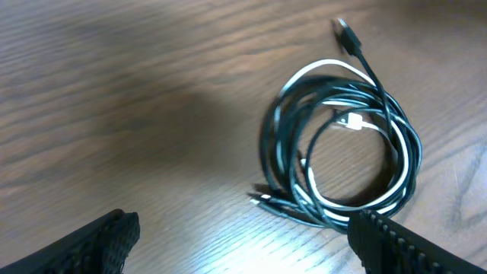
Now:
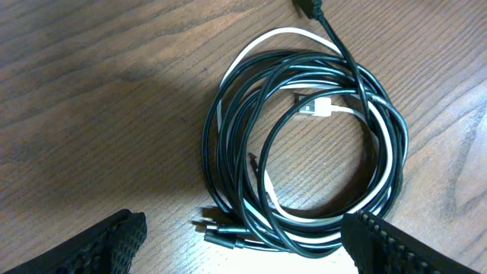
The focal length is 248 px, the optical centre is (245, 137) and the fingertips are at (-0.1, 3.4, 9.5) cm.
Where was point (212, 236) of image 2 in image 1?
[265, 204]
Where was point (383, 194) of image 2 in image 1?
[399, 192]
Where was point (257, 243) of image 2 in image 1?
[298, 216]
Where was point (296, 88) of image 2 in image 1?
[335, 105]
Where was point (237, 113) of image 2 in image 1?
[291, 116]
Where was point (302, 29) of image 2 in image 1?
[344, 62]
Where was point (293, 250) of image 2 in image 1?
[330, 225]
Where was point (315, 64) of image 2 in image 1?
[352, 88]
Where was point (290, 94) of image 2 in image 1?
[330, 109]
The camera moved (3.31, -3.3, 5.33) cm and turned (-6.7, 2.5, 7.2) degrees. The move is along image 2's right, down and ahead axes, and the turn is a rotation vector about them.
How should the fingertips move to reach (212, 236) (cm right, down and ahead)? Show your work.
Same point in image 1: (265, 204)
Lens distortion: small
Without the rotation = (265, 204) rotated by (6.7, -2.5, -7.2) degrees = (260, 171)
Parallax in y = 171 − 236 = -65 px
Pixels from centre = 171 − 137 = 34 px
Depth = (focal length × move down − pixels from centre × move ahead) / parallax = (248 × (-3.3) − 34 × 5.33) / (-65) = (-818.4 − 181.22) / (-65) = -999.62 / (-65) = 15.4 cm
Right of the camera = (x − centre x) × depth / focal length = (212 − 245) × 15.4 / 248 = -2.0 cm
Down from the camera = (y − centre y) × depth / focal length = (236 − 137) × 15.4 / 248 = 6.1 cm
Offset = (right, down, depth) − fingertips = (-2.0, 6.1, 15.4) − (-0.1, 3.4, 9.5) = (-1.9, 2.7, 5.9) cm
Between the fingers? no
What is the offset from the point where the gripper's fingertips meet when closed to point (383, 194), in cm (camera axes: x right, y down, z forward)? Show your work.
Same point in image 1: (399, 192)
Lens distortion: small
Without the rotation = (399, 192) rotated by (6.7, -2.5, -7.2) degrees = (386, 143)
Parallax in y = 143 − 194 = -51 px
Pixels from centre = 143 − 137 = 6 px
Depth = (focal length × move down − pixels from centre × move ahead) / parallax = (248 × (-3.3) − 6 × 5.33) / (-51) = (-818.4 − 31.98) / (-51) = -850.38 / (-51) = 16.7 cm
Right of the camera = (x − centre x) × depth / focal length = (383 − 245) × 16.7 / 248 = 9.3 cm
Down from the camera = (y − centre y) × depth / focal length = (194 − 137) × 16.7 / 248 = 3.8 cm
Offset = (right, down, depth) − fingertips = (9.3, 3.8, 16.7) − (-0.1, 3.4, 9.5) = (9.4, 0.4, 7.2) cm
Between the fingers? no
